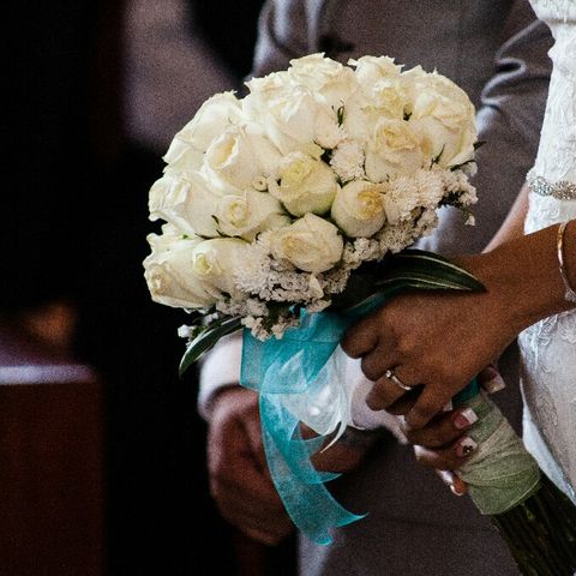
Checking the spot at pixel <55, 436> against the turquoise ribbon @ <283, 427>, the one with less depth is the turquoise ribbon @ <283, 427>.
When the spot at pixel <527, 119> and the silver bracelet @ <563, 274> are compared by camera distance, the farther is the spot at pixel <527, 119>.
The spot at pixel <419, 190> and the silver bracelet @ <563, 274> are 12 centimeters apart.
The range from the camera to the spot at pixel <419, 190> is 115 centimeters.
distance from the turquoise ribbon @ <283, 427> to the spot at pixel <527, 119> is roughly 47 centimeters
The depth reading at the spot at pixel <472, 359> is 120 centimeters.
